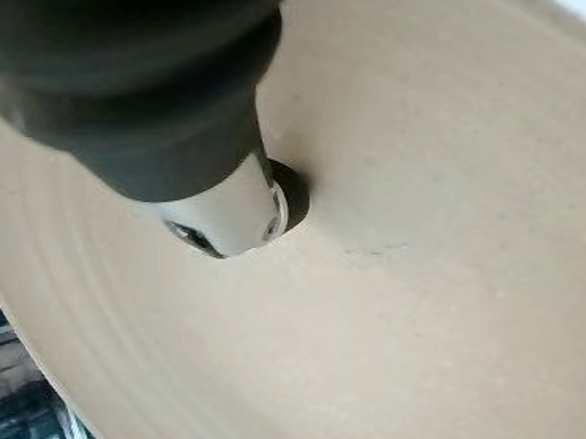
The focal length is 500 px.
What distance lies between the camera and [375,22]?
0.236 ft

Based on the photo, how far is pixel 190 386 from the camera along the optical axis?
17.1 cm

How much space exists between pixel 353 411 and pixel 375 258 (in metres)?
0.06

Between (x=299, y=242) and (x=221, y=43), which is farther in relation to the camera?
(x=299, y=242)

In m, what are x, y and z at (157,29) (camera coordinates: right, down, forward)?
(-0.013, -0.019, 0.050)

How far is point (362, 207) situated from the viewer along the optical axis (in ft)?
0.39

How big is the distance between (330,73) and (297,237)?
5.5 cm

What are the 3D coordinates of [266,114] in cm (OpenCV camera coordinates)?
(-0.6, -2.2, 10.6)

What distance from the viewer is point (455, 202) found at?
0.10m

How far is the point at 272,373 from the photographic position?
0.532 feet

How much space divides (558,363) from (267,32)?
0.10 m

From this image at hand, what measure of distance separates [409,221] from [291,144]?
0.03 m

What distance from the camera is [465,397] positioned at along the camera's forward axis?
13.8 cm

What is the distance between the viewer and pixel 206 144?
0.215 ft

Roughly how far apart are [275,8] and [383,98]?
3.2 cm

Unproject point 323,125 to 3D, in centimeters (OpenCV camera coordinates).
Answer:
(0.6, -1.9, 10.1)

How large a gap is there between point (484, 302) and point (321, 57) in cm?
7.3

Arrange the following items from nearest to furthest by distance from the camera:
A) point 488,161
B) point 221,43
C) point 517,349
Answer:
point 221,43 < point 488,161 < point 517,349

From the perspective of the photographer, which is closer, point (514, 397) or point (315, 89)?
point (315, 89)

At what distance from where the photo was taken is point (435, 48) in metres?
0.07

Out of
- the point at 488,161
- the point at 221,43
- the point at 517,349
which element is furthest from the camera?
the point at 517,349

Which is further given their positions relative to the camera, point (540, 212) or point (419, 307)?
point (419, 307)

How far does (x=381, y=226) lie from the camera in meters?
0.12
